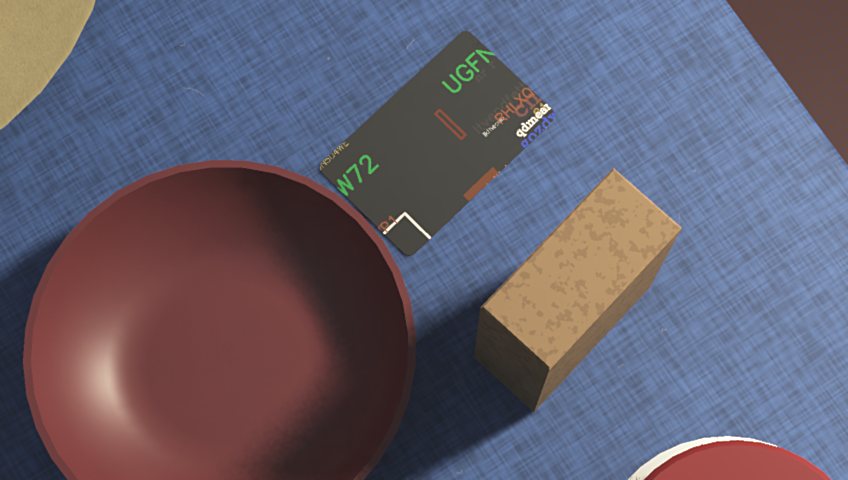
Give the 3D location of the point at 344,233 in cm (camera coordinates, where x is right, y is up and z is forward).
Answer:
(-3.1, 0.3, 68.1)

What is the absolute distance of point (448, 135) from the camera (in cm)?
71.5

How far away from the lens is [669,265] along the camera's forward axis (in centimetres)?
70.2

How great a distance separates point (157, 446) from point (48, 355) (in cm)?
5.5

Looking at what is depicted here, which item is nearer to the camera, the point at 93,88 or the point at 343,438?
the point at 343,438

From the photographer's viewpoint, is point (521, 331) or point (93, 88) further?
point (93, 88)

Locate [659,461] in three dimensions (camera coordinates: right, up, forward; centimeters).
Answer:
(7.5, -7.1, 55.8)

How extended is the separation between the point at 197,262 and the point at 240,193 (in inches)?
1.36

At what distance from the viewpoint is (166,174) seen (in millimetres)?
678

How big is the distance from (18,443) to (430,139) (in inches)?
8.03

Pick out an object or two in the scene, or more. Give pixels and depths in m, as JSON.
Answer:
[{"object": "bowl", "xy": [220, 333], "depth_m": 0.692}, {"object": "box", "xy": [573, 289], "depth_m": 0.603}]

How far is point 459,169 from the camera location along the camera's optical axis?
711 mm

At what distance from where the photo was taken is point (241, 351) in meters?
0.69

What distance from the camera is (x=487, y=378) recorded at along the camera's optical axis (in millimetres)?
691

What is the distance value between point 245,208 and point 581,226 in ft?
0.49

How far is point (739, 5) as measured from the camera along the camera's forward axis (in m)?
1.73

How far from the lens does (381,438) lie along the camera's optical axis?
0.65 metres

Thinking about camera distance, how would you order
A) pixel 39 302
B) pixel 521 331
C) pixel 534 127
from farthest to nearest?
pixel 534 127, pixel 39 302, pixel 521 331
